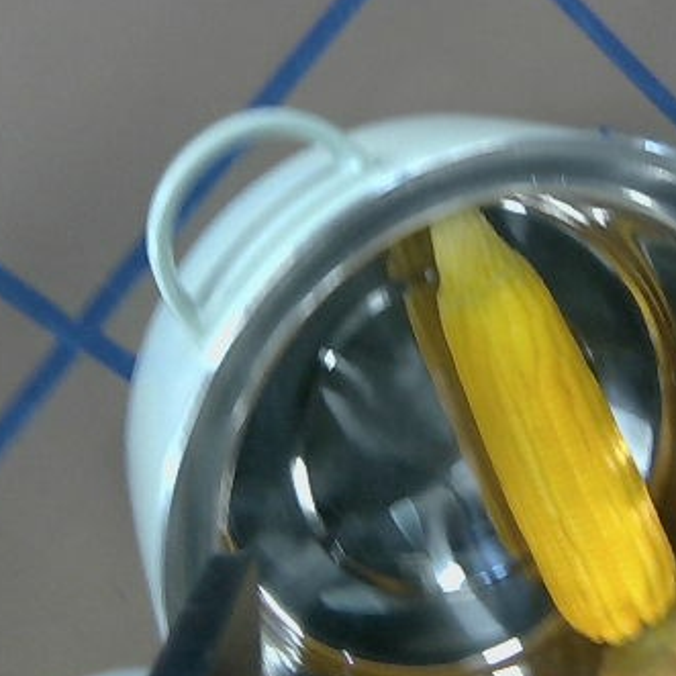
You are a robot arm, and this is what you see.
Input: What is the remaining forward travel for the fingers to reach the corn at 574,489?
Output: Approximately 6.8 inches.
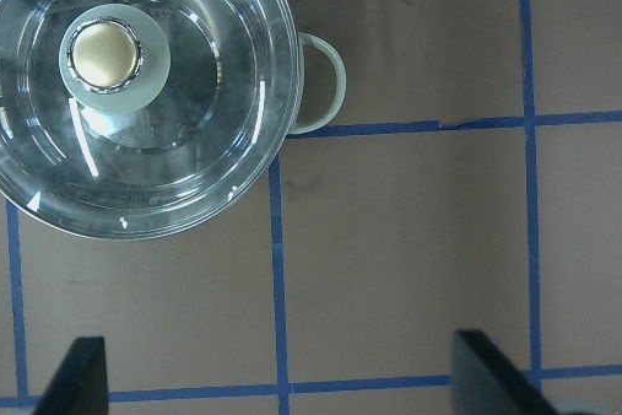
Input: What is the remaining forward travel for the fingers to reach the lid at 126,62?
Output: Approximately 6.8 inches.
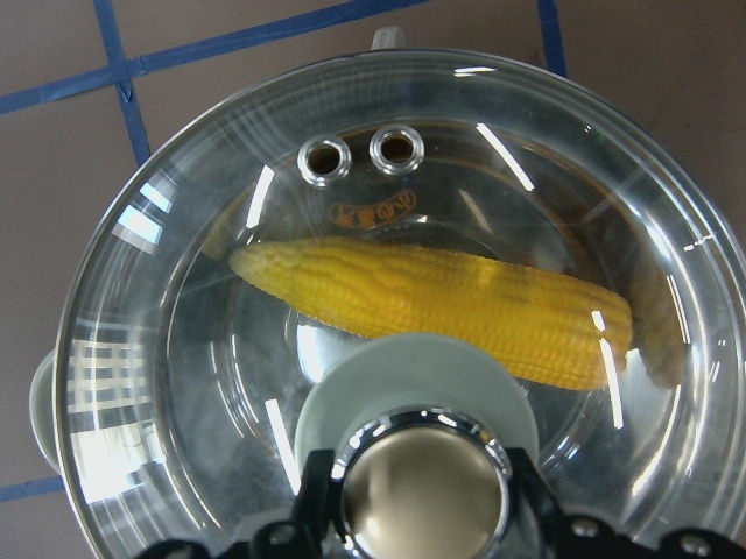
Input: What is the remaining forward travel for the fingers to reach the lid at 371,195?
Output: Approximately 3.1 inches.
